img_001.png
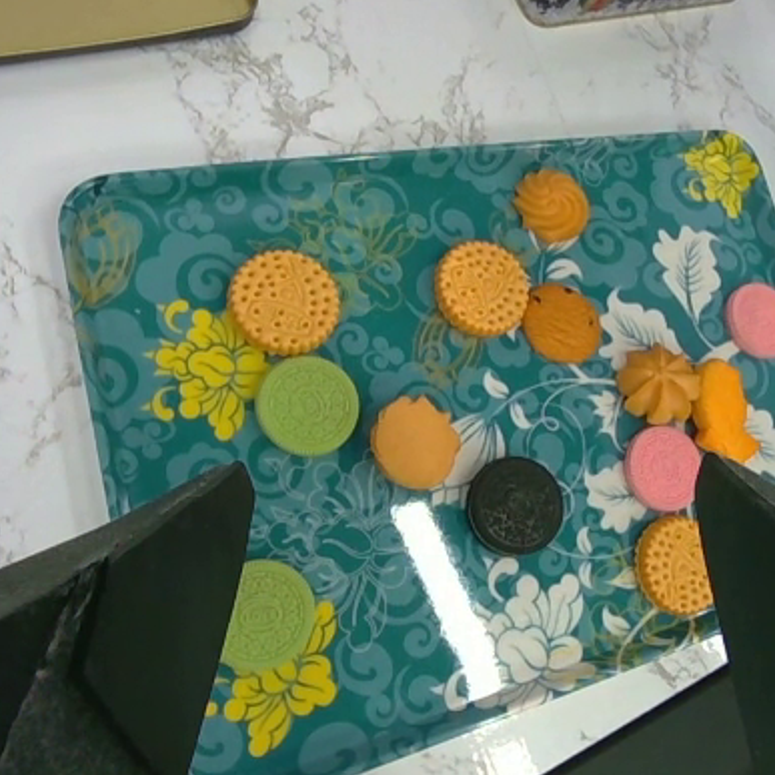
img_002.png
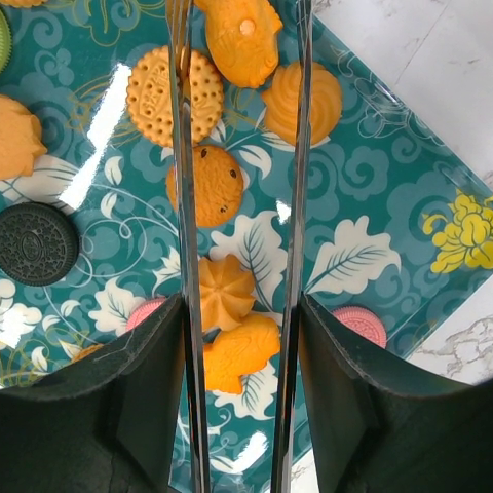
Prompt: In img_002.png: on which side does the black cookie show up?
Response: Left

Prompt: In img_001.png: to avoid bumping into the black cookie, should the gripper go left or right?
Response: Left

